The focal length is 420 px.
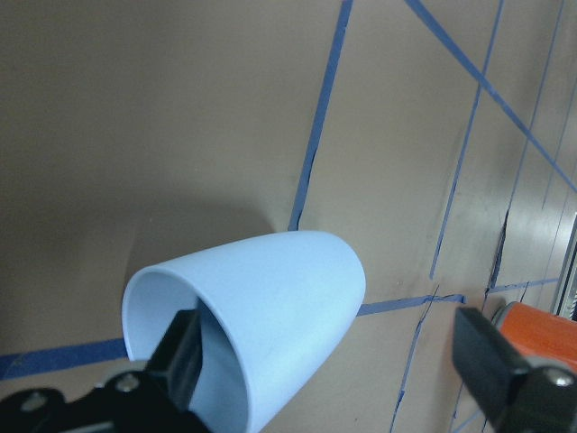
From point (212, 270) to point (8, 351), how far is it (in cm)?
8.2

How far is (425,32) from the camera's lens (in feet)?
1.153

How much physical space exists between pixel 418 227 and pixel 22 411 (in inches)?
14.64

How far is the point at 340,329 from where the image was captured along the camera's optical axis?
0.667 ft

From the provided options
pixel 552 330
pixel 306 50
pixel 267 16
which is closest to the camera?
pixel 267 16

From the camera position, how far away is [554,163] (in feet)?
2.617

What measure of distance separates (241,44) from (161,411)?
18.1cm

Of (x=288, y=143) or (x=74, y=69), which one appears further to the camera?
(x=288, y=143)

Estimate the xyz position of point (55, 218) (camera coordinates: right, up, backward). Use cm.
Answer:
(-9.0, 0.0, -16.0)

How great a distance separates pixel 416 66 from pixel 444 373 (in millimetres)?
397

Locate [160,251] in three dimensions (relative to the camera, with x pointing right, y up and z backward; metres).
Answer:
(-0.062, -0.016, -0.200)

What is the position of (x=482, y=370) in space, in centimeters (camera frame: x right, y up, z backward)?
(5.4, -4.3, -11.7)

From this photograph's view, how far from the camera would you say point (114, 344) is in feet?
0.625

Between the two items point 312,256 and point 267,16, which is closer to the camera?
point 312,256

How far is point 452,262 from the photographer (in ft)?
1.626

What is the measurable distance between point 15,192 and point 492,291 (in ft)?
2.147

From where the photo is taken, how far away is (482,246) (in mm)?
571

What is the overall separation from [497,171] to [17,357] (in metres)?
0.563

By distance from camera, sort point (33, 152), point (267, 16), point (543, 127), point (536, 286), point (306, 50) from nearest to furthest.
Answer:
point (33, 152) → point (267, 16) → point (306, 50) → point (543, 127) → point (536, 286)

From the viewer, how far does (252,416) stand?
0.145 metres

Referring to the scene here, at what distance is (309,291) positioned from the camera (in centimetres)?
18.4

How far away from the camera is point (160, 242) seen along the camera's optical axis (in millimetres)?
198

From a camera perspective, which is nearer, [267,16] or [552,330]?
[267,16]
